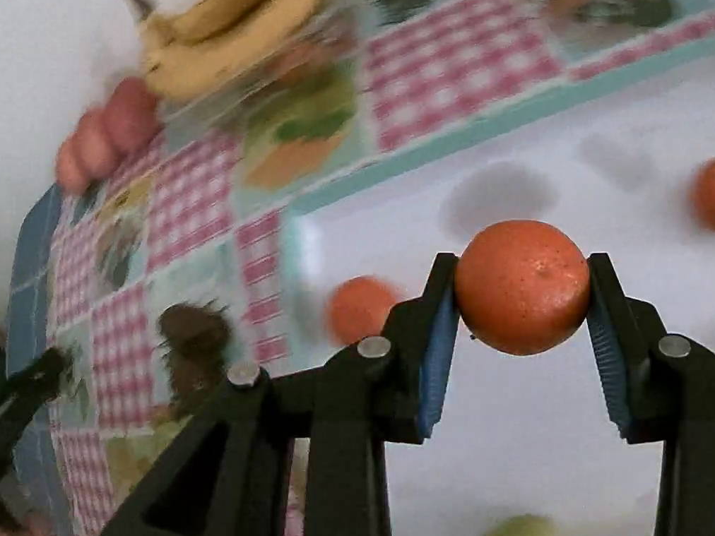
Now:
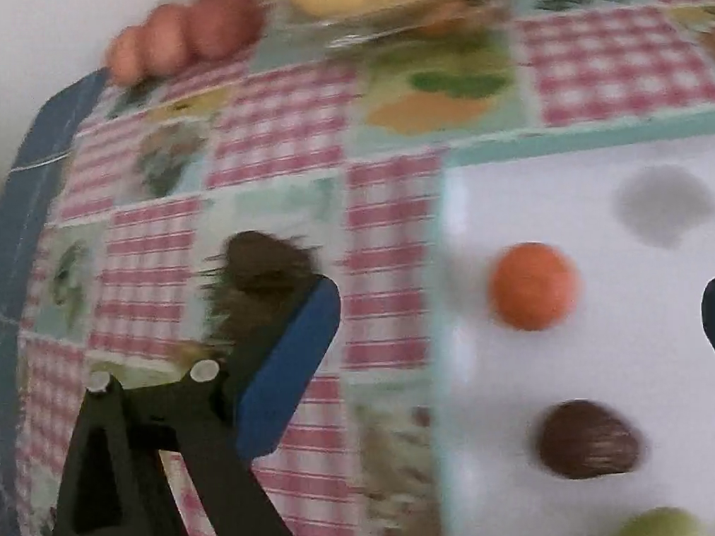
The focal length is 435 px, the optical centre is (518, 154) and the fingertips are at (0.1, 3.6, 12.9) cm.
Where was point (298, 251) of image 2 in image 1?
[213, 314]
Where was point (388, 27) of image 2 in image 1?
[251, 88]
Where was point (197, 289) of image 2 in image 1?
[159, 361]
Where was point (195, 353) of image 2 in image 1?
[163, 415]
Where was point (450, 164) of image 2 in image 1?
[294, 215]
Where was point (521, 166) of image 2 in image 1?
[359, 199]
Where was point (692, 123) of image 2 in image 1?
[525, 109]
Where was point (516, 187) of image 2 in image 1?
[359, 220]
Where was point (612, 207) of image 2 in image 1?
[442, 222]
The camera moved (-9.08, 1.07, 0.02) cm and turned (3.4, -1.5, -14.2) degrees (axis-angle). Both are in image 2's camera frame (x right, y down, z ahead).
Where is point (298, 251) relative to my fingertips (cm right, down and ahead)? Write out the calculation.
In image 1: (213, 314)
Lens distortion: too large to triangulate
Depth by eye ≈ 20.6 cm
Right of the camera ≈ -11.7 cm
Down from the camera ≈ 5.2 cm
From the fingertips = (right, down, depth) − fingertips = (-11.7, 5.2, 20.6) − (0.1, 3.6, 12.9) = (-11.8, 1.6, 7.7) cm
Between the fingers? no
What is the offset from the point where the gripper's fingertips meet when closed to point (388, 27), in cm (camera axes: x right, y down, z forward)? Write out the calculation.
In image 1: (251, 88)
Lens distortion: too large to triangulate
Depth by eye ≈ 28.2 cm
Right of the camera ≈ -8.9 cm
Down from the camera ≈ -8.8 cm
From the fingertips = (right, down, depth) − fingertips = (-8.9, -8.8, 28.2) − (0.1, 3.6, 12.9) = (-9.0, -12.4, 15.3) cm
Between the fingers? no
